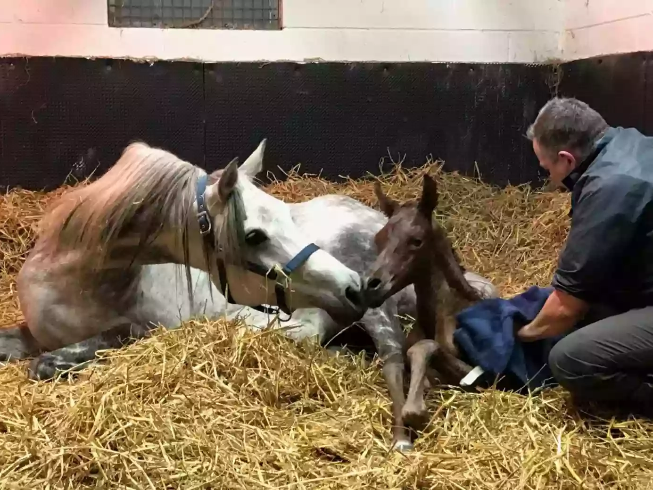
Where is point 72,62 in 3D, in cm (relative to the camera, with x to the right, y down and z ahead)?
(-161, -116, 424)

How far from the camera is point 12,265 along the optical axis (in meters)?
3.89

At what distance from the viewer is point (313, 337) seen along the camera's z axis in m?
2.82

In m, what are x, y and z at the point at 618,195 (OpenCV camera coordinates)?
(0.89, -0.15, 2.07)

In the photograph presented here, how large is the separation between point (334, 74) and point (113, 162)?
159 centimetres

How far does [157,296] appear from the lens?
291 centimetres

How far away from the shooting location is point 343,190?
4432 millimetres

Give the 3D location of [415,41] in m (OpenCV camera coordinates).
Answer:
(0.62, -1.44, 4.75)

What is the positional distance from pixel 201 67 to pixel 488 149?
6.87 feet

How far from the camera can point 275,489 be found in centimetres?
175

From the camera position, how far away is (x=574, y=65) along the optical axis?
4.68m

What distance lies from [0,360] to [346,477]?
178 cm

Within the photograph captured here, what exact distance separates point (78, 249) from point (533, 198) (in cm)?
320

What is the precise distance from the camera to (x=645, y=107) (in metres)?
4.00

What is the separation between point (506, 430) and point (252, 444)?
817 millimetres

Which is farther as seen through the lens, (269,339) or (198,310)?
(198,310)

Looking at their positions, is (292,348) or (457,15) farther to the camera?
(457,15)

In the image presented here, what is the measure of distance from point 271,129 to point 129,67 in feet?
3.25

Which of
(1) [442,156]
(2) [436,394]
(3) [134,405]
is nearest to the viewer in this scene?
(3) [134,405]

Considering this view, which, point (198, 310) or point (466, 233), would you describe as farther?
point (466, 233)

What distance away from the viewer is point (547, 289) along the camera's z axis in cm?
277

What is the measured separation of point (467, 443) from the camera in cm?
208

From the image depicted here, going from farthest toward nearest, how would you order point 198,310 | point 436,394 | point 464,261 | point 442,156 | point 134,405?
point 442,156 → point 464,261 → point 198,310 → point 436,394 → point 134,405
